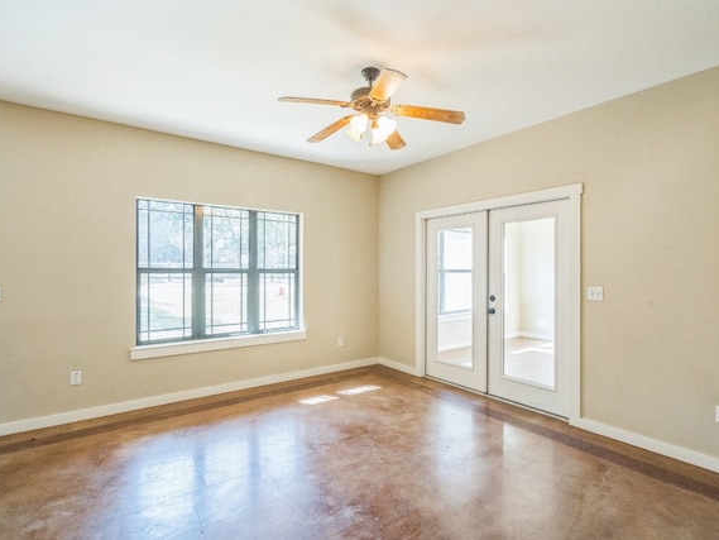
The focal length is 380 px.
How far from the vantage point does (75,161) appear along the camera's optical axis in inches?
143

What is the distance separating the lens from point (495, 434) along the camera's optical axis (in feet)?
10.7

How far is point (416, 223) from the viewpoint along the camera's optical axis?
16.8 ft

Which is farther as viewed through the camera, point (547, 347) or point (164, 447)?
point (547, 347)

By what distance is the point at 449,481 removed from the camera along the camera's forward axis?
2565 millimetres

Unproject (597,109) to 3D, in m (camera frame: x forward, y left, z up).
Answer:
(3.26, -2.06, 1.39)

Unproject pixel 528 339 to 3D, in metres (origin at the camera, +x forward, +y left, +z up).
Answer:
(3.88, -1.74, -0.71)

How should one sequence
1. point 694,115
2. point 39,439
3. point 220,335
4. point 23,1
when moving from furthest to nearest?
point 220,335 > point 39,439 > point 694,115 > point 23,1

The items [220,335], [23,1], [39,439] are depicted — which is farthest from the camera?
[220,335]

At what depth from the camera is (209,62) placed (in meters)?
2.70

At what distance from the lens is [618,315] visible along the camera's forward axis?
3.14 meters

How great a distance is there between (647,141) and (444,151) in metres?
2.08

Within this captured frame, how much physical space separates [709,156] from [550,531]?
9.03ft

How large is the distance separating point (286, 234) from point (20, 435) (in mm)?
3175

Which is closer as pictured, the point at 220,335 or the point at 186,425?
the point at 186,425

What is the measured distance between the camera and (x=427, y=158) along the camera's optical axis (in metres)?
4.88

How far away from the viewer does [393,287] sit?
5527 millimetres

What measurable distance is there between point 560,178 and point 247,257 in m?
3.53

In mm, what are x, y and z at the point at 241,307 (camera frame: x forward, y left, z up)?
(4688, 1423, -461)

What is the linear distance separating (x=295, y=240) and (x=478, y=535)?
3860 millimetres

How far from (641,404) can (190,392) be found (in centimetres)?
429

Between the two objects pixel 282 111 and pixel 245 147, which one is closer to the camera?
pixel 282 111

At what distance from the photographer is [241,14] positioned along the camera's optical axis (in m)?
2.19
